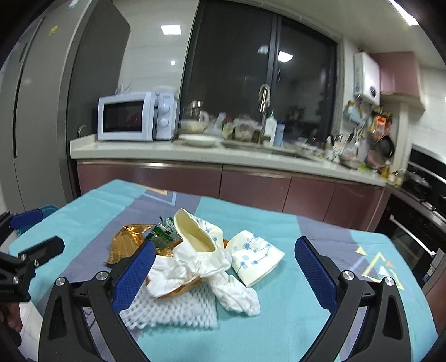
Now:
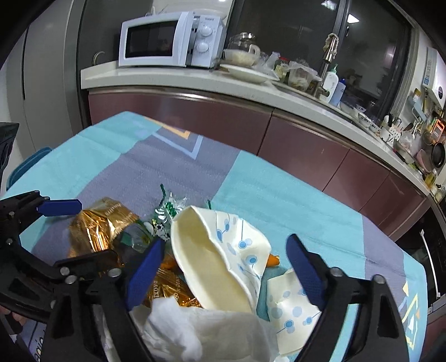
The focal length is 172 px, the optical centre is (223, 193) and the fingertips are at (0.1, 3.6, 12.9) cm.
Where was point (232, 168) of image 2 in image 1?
[198, 207]
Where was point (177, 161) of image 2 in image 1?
[163, 207]
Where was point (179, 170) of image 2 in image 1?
[166, 212]
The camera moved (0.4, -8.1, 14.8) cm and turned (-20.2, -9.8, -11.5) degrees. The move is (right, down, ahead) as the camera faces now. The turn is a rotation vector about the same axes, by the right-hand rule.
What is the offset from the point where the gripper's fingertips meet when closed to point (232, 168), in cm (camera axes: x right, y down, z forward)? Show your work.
In image 1: (198, 207)
Lens distortion: small
Without the rotation = (198, 207) rotated by (20.2, 9.8, 11.5) degrees = (231, 143)
Disparity in y = 143 − 168 = -25 px
Pixels from centre = 143 − 193 = -50 px
Depth = (focal length × move down − pixels from centre × move ahead) ÷ disparity = (172 × (-8.1) − (-50) × 14.8) ÷ (-25) = (-1393.2 − (-740)) ÷ (-25) = -653.2 ÷ (-25) = 26.1 cm
Right of the camera = (x − centre x) × depth ÷ focal length = (232 − 223) × 26.1 ÷ 172 = 1.4 cm
Down from the camera = (y − centre y) × depth ÷ focal length = (168 − 193) × 26.1 ÷ 172 = -3.8 cm
Offset = (right, down, depth) − fingertips = (1.4, -3.8, 26.1) − (0.1, 3.6, 12.9) = (1.3, -7.4, 13.2) cm
Would the fingertips close on that exact spot? no
